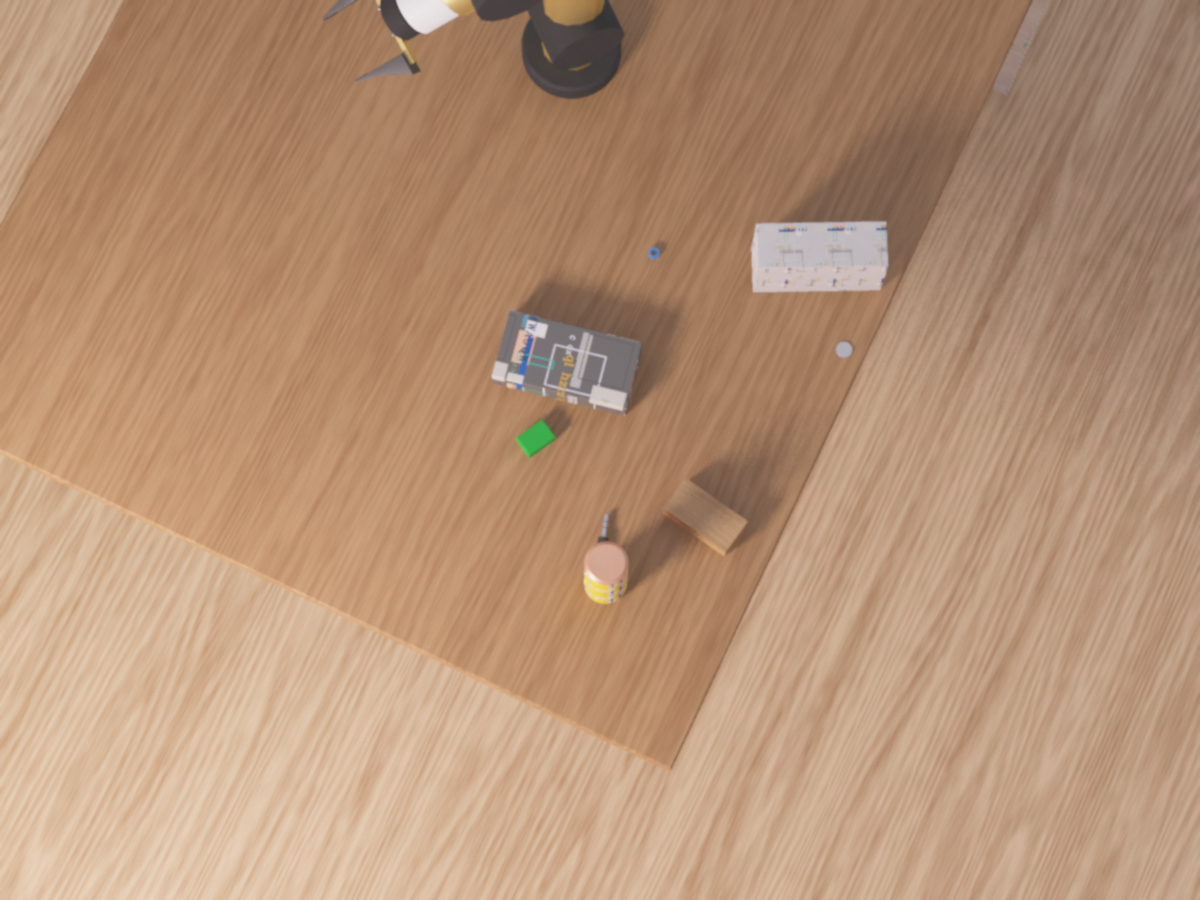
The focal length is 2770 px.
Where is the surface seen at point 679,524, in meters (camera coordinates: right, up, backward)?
(0.099, -0.093, -3.460)

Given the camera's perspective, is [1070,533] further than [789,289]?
Yes

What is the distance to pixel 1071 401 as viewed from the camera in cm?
431.4

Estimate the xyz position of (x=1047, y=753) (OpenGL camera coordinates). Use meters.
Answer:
(0.677, -0.459, -4.186)

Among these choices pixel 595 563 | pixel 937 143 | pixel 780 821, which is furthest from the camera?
pixel 780 821

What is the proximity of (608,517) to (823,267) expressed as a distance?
410 millimetres

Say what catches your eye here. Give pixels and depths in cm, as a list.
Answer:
- block (535, 438): 346.8 cm

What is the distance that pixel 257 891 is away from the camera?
413.0 centimetres

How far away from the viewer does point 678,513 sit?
3.435 m

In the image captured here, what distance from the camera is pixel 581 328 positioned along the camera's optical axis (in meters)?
3.482

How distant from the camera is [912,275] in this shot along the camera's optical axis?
171.66 inches

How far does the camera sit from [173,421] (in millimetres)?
3489

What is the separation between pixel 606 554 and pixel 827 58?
75.7cm

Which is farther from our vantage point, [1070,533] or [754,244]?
[1070,533]

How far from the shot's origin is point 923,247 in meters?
4.371

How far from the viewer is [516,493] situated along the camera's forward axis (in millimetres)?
3471

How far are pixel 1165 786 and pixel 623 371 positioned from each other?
1243 millimetres

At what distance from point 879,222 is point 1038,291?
97.0cm
